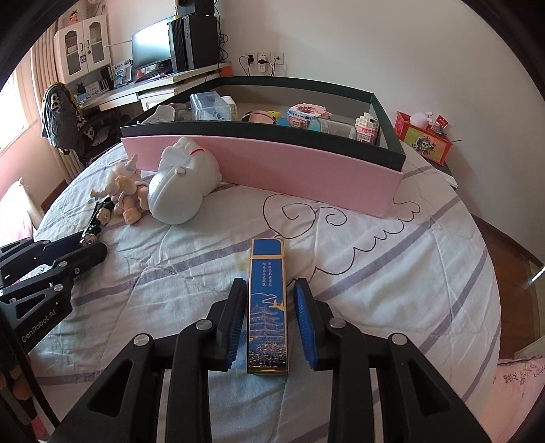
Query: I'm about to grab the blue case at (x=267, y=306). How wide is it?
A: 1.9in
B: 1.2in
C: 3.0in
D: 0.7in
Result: D
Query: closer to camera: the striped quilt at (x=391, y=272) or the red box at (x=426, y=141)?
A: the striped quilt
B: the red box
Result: A
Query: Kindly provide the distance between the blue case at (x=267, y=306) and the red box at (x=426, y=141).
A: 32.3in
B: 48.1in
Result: B
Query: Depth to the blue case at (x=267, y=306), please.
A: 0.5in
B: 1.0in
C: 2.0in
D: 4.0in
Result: D
